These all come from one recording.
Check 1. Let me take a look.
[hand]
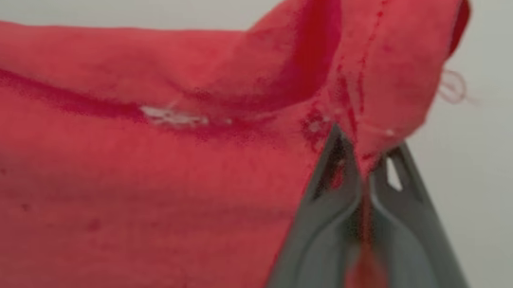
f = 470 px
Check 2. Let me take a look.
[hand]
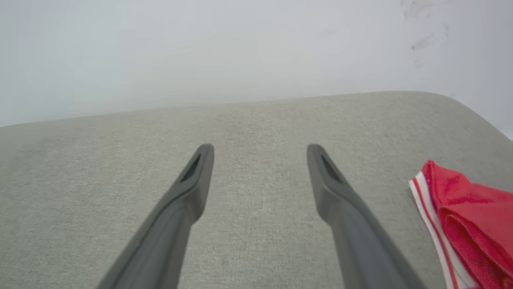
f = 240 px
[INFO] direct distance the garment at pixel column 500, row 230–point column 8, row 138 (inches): 29
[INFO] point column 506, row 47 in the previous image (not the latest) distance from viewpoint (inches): 12
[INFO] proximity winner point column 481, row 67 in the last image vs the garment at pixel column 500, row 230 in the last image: garment at pixel column 500, row 230 in the last image
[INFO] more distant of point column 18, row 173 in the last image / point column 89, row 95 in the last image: point column 89, row 95 in the last image
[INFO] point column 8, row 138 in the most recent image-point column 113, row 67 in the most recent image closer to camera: point column 8, row 138 in the most recent image
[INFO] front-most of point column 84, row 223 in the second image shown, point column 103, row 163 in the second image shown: point column 84, row 223 in the second image shown
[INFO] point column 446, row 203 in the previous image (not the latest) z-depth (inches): 15
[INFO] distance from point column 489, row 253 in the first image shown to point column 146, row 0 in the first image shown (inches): 14
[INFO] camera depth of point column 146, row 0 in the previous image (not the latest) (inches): 15
